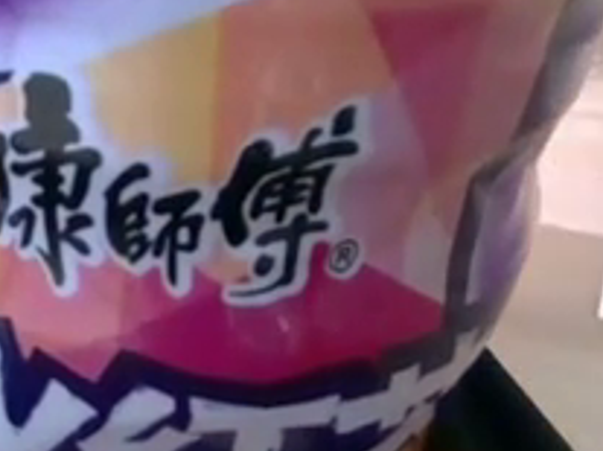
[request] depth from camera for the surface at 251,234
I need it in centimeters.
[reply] 6.7
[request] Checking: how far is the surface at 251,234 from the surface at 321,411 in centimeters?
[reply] 1.8
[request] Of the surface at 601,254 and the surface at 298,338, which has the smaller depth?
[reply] surface at 298,338
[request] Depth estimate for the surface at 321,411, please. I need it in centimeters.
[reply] 7.7
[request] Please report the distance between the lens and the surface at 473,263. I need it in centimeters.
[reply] 7.9
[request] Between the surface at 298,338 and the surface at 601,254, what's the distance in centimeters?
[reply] 51.9
